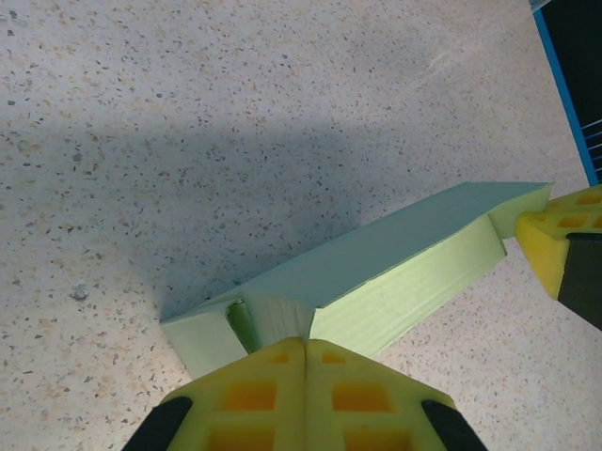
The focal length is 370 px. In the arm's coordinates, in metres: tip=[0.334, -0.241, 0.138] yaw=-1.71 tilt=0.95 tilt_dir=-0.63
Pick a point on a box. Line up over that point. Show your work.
Box: pixel (376, 272)
Spot straight below the gripper: (208, 354)
Error right in the picture ≈ 0.035 m
Error up in the picture ≈ 0.028 m
Picture right, in the arm's axes = (cos(yaw), sin(yaw)) = (cos(-1.71), sin(-1.71)) = (-0.139, -0.990)
Picture up, in the arm's axes = (-sin(yaw), cos(yaw)) = (0.990, -0.139)
Move = error right · picture right + error up · picture up = 0.035 · (-0.139, -0.990) + 0.028 · (0.990, -0.139) = (0.023, -0.039) m
New position = tip + move = (0.334, -0.241) + (0.023, -0.039) = (0.357, -0.280) m
Length of the move = √(0.023² + (-0.039)²) = 0.045 m
Already lined up (within 0.02 m)? 0.045 ≥ 0.02, so no
